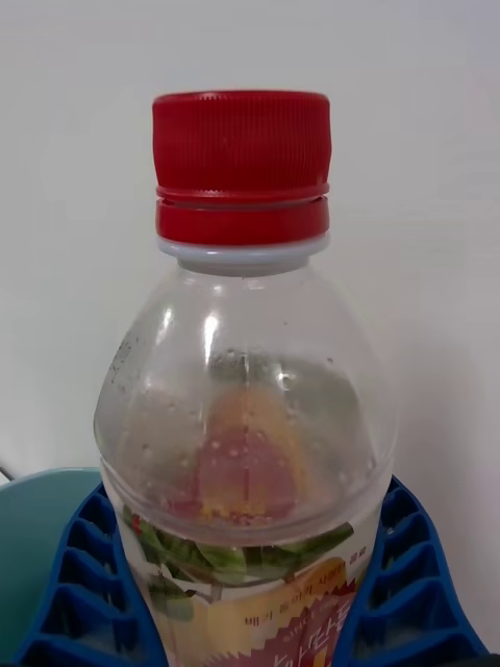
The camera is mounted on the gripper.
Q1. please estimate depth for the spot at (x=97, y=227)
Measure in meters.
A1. 0.294m.

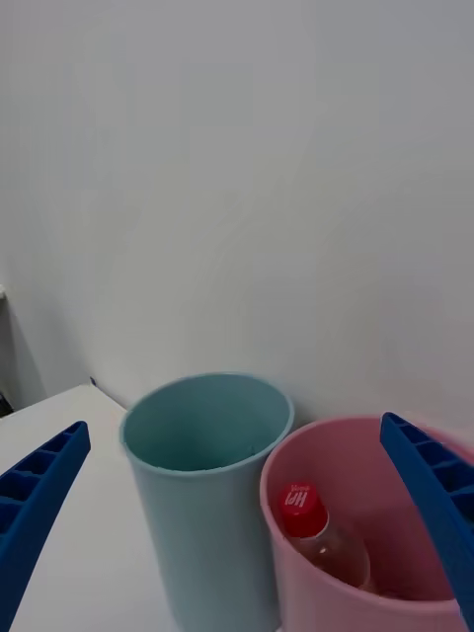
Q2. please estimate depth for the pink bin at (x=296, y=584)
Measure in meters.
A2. 0.240m.

